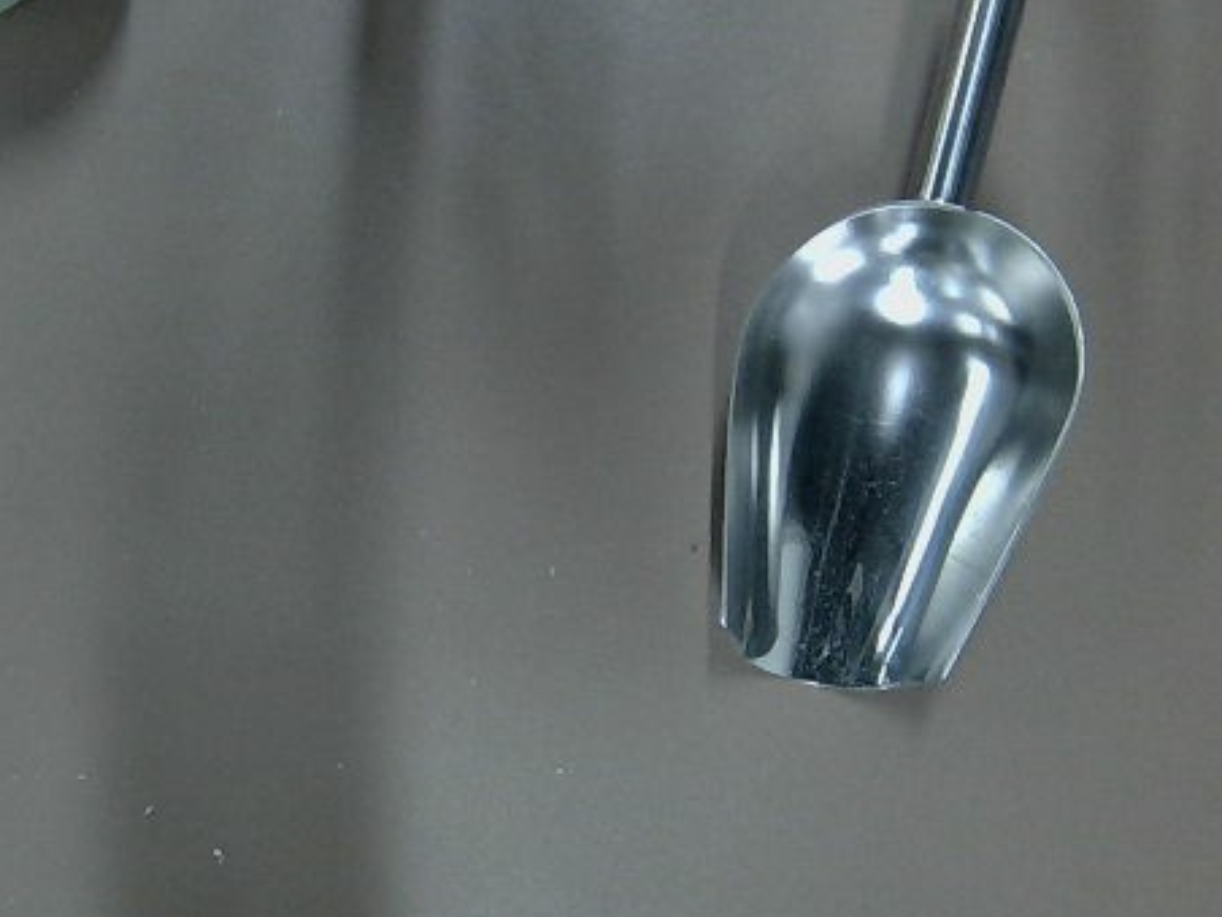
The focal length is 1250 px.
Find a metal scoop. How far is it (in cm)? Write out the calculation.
Location: (907, 361)
Edge pixels: (817, 236), (1080, 351)
Apparent size = √((1080 − 817)² + (351 − 236)²) = 287 px
True size ≈ 8.0 cm
Distance = focal length × true size / apparent size = 1250 × 8.0 / 287 = 34.8 cm
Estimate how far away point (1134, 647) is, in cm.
38.8
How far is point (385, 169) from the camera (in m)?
0.41
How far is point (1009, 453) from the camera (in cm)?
36.2
